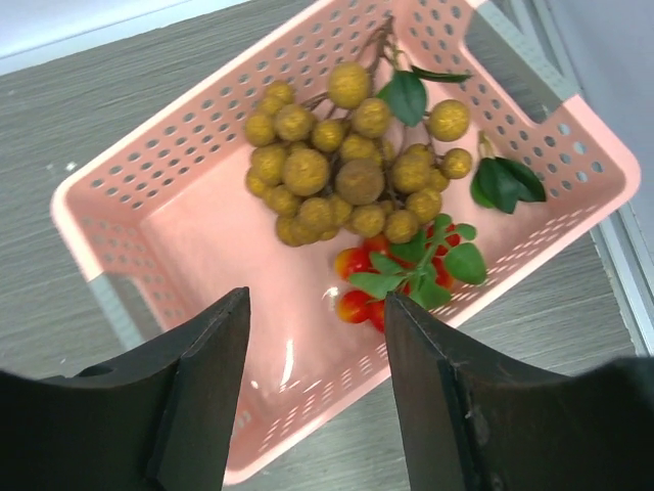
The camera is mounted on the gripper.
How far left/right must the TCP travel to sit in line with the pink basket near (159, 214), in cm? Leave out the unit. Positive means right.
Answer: -12.9
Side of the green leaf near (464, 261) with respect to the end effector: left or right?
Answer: right
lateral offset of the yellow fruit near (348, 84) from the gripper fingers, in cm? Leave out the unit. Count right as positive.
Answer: 1.8
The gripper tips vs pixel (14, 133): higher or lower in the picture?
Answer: lower
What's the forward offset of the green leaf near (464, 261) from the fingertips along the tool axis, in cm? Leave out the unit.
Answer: 6.7
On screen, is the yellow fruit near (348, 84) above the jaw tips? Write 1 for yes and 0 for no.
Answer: 1
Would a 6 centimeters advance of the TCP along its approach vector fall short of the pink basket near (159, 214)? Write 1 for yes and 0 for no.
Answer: 1
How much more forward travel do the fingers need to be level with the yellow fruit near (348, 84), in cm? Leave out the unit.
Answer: 13.7
